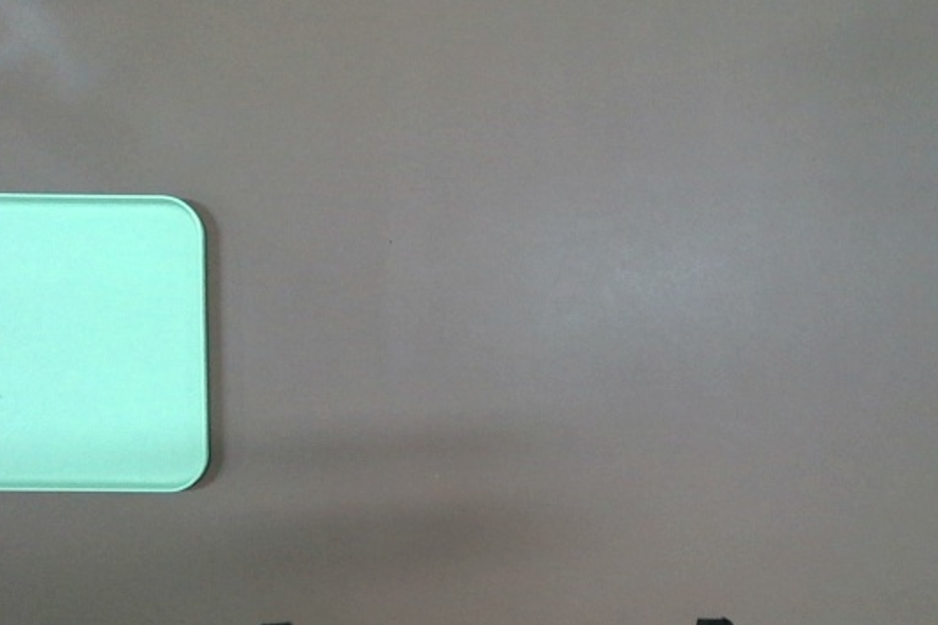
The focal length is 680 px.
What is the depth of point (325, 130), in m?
0.60
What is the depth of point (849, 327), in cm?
61.5
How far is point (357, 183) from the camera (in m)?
0.60
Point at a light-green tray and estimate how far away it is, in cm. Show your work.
Pixel: (90, 283)
Endpoints: (92, 197), (92, 490)
Span in the image = 490 - 197 = 293 px
Actual span: about 26.5 cm
Distance from the camera = focal length * actual span / span in the image = 680 * 26.5 / 293 = 61.5 cm
